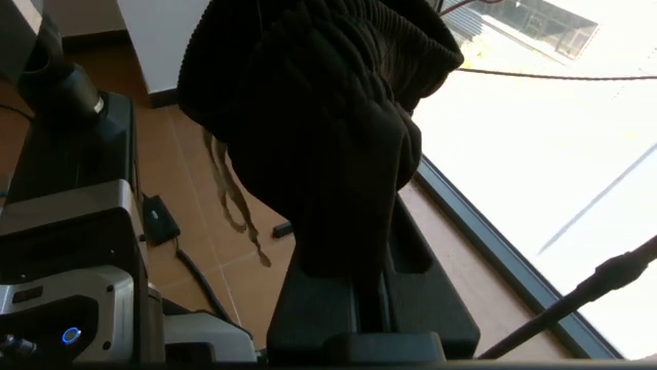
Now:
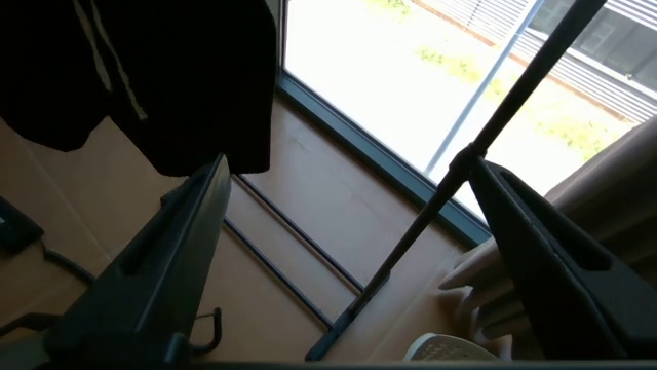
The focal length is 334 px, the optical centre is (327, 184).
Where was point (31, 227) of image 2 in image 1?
[172, 226]
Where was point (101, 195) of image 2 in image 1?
[228, 213]
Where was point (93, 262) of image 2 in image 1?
[209, 269]
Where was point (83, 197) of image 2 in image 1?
[215, 212]
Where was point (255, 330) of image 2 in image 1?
out of view
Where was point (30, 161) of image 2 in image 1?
[184, 174]
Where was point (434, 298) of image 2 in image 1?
out of view
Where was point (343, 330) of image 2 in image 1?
out of view
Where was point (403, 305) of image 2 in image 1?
out of view
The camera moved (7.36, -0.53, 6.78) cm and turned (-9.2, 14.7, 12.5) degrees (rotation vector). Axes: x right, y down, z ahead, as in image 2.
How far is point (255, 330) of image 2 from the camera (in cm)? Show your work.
In image 1: out of view, so can't triangulate
Depth: about 100.3 cm
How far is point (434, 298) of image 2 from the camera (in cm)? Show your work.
In image 1: out of view, so can't triangulate
Depth: about 111.2 cm
